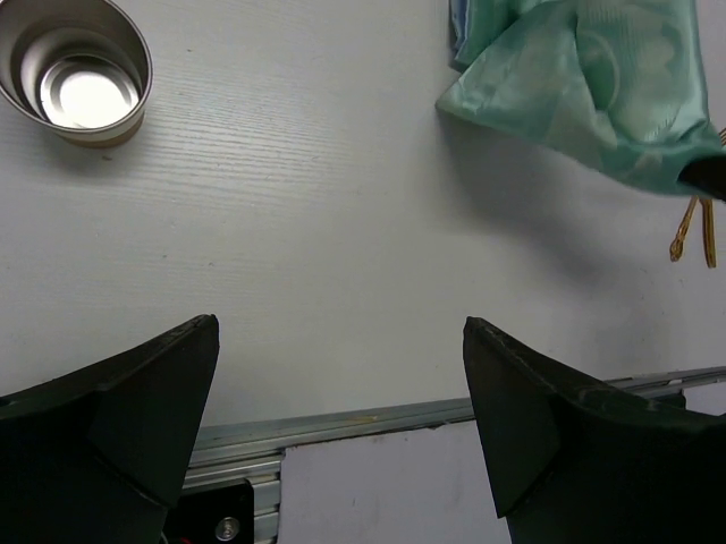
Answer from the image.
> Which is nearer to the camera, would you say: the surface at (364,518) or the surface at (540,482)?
the surface at (540,482)
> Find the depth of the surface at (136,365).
9.7 centimeters
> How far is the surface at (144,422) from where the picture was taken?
9.9 centimeters
